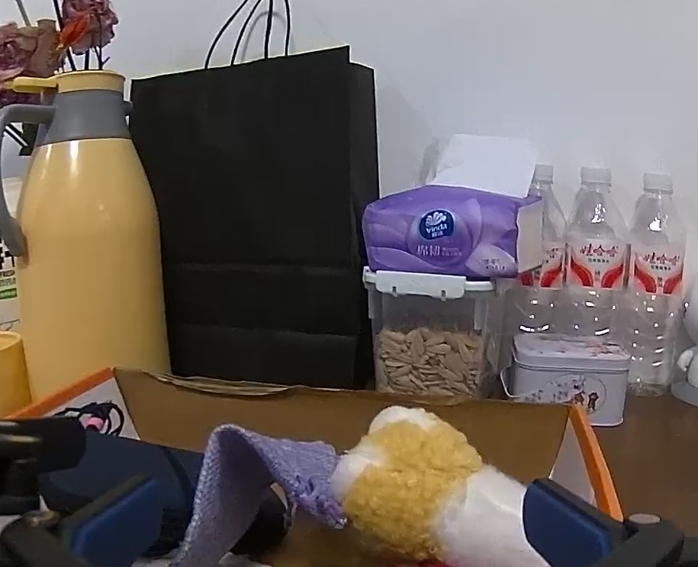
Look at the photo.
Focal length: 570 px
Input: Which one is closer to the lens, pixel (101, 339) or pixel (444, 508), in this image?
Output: Of pixel (101, 339) and pixel (444, 508), the camera is closer to pixel (444, 508).
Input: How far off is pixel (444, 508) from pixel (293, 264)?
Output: Between pixel (293, 264) and pixel (444, 508), the distance is 35.1cm.
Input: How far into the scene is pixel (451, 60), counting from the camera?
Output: From where the picture was taken, pixel (451, 60) is about 56.4cm away.
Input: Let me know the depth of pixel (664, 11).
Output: From the viewpoint of this photo, pixel (664, 11) is 49.4cm away.
